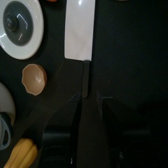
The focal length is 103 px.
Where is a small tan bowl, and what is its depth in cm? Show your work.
Location: (33, 77)
Opposite edges: (22, 79), (46, 79)
Size in pixels = 46 - 22 = 24 px
Physical size: about 4.5 cm
Distance from the camera = focal length * physical size / size in pixels = 103 * 4.5 / 24 = 19.3 cm
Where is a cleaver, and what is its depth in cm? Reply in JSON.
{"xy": [80, 29], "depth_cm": 19.1}
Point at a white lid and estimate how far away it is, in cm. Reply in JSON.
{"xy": [20, 23], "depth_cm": 18.4}
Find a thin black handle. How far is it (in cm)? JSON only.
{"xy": [84, 76], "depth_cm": 20.3}
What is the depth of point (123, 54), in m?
0.189
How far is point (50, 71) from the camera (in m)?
0.211
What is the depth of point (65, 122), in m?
0.078
